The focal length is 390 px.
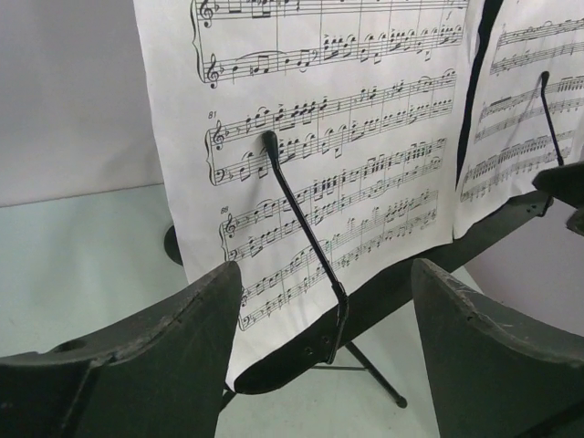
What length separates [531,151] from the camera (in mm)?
361

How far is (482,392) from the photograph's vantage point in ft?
0.244

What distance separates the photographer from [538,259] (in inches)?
31.89

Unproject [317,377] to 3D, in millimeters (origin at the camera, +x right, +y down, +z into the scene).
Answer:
(46, 282, 695)

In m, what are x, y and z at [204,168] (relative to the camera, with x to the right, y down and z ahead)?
(-0.034, -0.020, 0.158)

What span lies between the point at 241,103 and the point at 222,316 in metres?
0.082

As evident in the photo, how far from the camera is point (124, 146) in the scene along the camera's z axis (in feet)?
2.519

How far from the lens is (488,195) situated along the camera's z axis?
0.342 m

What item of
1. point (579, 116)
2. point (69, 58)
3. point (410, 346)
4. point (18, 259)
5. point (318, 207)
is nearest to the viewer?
point (318, 207)

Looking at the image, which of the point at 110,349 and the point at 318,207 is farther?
the point at 318,207

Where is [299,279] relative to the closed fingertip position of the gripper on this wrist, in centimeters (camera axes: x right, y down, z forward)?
(-0.8, 1.6, 7.3)

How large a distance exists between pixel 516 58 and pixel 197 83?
25.4 centimetres

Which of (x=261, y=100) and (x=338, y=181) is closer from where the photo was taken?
(x=261, y=100)

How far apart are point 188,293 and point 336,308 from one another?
0.509 ft

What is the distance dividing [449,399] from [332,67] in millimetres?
143

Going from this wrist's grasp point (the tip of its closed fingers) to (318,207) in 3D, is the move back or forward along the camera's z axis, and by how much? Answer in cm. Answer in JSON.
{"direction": "forward", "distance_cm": 6.3}

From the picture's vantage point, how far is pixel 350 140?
0.207m

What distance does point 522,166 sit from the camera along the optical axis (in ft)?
1.198

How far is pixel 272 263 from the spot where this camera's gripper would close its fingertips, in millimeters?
59

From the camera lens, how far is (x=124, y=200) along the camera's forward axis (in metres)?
0.834

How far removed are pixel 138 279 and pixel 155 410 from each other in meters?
0.706

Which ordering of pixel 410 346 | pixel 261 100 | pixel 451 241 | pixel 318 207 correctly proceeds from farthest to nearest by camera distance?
pixel 410 346 → pixel 451 241 → pixel 318 207 → pixel 261 100

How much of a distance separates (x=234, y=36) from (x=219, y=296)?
0.091m

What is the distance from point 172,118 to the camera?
0.141 meters

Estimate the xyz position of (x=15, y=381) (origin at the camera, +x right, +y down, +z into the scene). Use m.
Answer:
(-0.032, 0.019, 0.048)

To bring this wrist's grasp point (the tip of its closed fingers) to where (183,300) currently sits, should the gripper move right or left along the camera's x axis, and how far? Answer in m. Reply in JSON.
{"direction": "left", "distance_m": 0.040}

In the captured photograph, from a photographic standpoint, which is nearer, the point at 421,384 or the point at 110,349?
the point at 110,349
